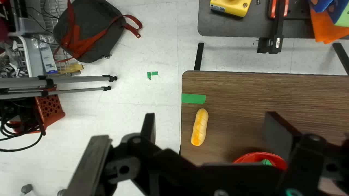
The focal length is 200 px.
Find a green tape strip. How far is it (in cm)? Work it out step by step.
Pixel: (193, 98)
Endpoints: (181, 98), (205, 99)
Apparent size = sqrt((205 - 181)^2 + (99 - 98)^2) = 24 px
Physical size: about 6.1 cm
Distance from the camera = focal length * physical size / apparent size = 200 * 6.1 / 24 = 50.8 cm
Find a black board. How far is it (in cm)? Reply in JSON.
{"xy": [231, 26], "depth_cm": 44.5}
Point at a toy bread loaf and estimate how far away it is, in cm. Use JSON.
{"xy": [200, 127], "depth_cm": 48.7}
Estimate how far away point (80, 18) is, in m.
1.15
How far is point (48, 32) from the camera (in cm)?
124.7
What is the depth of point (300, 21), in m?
0.41
